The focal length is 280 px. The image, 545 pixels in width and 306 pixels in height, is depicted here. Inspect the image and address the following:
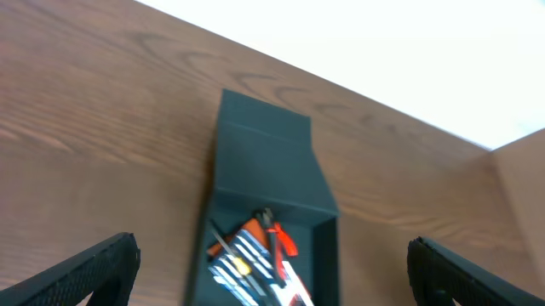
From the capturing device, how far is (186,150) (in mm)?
450

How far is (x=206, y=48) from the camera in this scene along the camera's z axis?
567 millimetres

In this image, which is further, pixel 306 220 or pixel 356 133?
pixel 356 133

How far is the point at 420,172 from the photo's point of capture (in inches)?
27.30

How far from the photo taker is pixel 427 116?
0.798 meters

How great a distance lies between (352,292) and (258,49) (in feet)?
1.746

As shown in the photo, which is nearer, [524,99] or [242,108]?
[242,108]

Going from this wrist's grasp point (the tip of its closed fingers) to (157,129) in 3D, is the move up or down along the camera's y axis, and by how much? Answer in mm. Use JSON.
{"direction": "up", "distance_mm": 73}

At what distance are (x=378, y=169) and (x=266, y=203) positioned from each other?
0.342m

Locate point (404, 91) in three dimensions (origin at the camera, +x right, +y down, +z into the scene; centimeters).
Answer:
(34.2, -16.5, 72.4)

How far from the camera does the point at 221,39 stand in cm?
59.8

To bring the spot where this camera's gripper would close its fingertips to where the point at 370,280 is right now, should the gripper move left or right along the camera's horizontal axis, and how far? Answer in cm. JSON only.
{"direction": "right", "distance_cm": 17.1}

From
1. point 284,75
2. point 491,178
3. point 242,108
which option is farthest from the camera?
point 491,178

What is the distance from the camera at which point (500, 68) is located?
0.653 m

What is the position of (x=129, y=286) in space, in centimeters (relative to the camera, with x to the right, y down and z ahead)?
(-4.9, 4.4, 9.1)

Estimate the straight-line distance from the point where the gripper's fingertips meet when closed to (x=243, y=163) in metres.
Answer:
0.324

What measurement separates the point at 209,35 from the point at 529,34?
67.8cm

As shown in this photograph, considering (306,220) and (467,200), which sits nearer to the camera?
(306,220)

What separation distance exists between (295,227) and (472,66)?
0.578m

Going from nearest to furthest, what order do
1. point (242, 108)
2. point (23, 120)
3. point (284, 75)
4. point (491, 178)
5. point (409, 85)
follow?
point (23, 120)
point (242, 108)
point (284, 75)
point (409, 85)
point (491, 178)

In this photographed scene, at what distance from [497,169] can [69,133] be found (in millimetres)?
1120

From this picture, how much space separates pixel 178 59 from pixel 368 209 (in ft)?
1.568

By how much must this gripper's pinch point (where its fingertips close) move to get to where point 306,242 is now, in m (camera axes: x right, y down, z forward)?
(0.055, 0.116, 0.368)

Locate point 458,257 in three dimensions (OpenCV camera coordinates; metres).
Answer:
(0.051, 0.029, 0.076)

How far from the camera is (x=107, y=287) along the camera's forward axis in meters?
0.082

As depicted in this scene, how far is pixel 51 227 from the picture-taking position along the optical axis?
0.330m

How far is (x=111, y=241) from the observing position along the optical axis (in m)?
0.082
